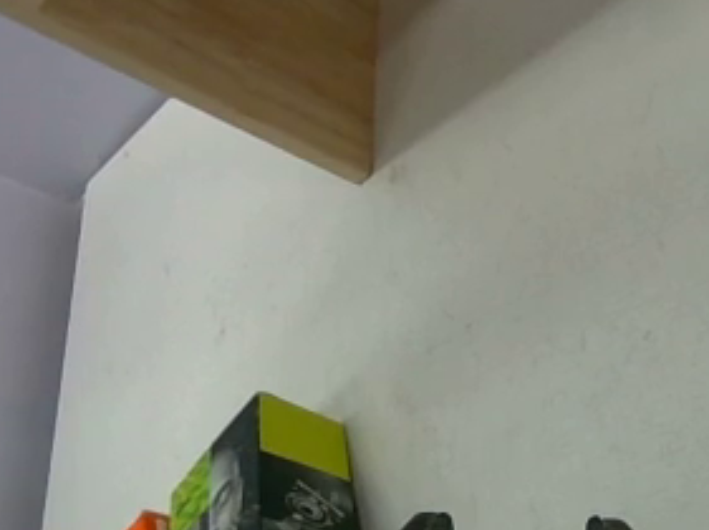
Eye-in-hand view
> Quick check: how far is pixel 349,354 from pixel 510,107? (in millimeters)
~165 mm
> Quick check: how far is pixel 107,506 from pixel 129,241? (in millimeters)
~244 mm
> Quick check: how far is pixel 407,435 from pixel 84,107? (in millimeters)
~581 mm
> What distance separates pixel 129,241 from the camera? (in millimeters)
~917 mm
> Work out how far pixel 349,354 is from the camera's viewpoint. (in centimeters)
~57.4 cm
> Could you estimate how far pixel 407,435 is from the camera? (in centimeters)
~50.5 cm
